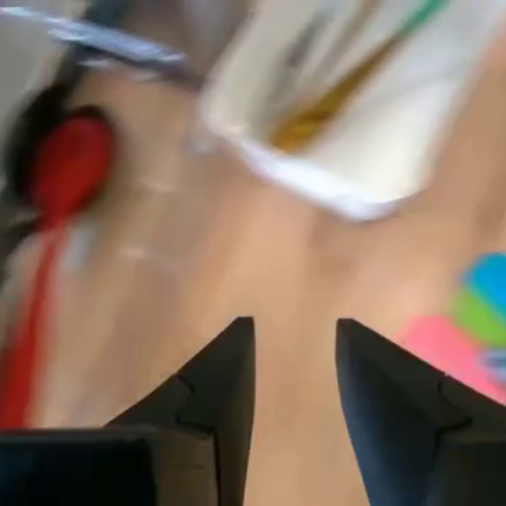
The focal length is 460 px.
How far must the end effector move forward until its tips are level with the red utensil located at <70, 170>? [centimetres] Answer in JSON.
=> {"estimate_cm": 23.7}
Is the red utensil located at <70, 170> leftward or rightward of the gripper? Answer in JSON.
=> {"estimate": "left"}
